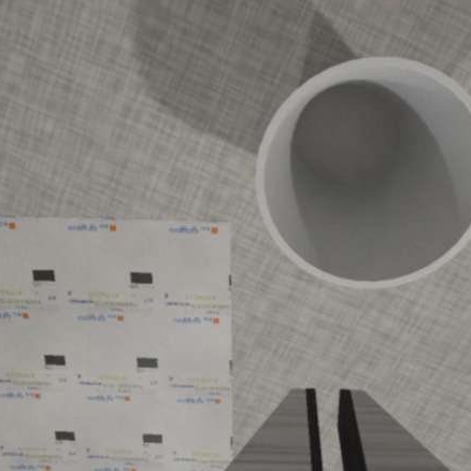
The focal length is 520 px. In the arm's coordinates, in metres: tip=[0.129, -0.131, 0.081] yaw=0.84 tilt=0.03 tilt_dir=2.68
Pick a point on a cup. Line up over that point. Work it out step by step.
Cup: pixel (375, 172)
Spot straight below the gripper: (302, 194)
Gap right in the image ~ 0.039 m
Gap up in the image ~ 0.003 m
Image right, in the arm's axes = (cos(yaw), sin(yaw)) = (cos(0.84), sin(0.84)) = (0.667, 0.745)
Image up, in the arm's axes = (-sin(yaw), cos(yaw)) = (-0.745, 0.667)
Move = gap right * image right + gap up * image up = 0.039 * (0.667, 0.745) + 0.003 * (-0.745, 0.667) = (0.024, 0.031) m
Target = tip + move = (0.129, -0.131) + (0.024, 0.031) = (0.153, -0.100) m
Distance to move = sqrt(0.024**2 + 0.031**2) = 0.039 m
Lined up before the move (within 0.02 m)? 0.039 >= 0.02, so no
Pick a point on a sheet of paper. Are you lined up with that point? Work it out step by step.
Sheet of paper: pixel (57, 340)
Spot straight below the gripper: (302, 194)
Gap right in the image ~ -0.143 m
Gap up in the image ~ -0.105 m
Image right, in the arm's axes = (cos(yaw), sin(yaw)) = (cos(0.84), sin(0.84)) = (0.667, 0.745)
Image up, in the arm's axes = (-sin(yaw), cos(yaw)) = (-0.745, 0.667)
Move = gap right * image right + gap up * image up = -0.143 * (0.667, 0.745) + (-0.105) * (-0.745, 0.667) = (-0.017, -0.177) m
Target = tip + move = (0.129, -0.131) + (-0.017, -0.177) = (0.112, -0.308) m
Distance to move = sqrt((-0.017)**2 + (-0.177)**2) = 0.178 m
Lined up (within 0.02 m)? 0.178 >= 0.02, so no
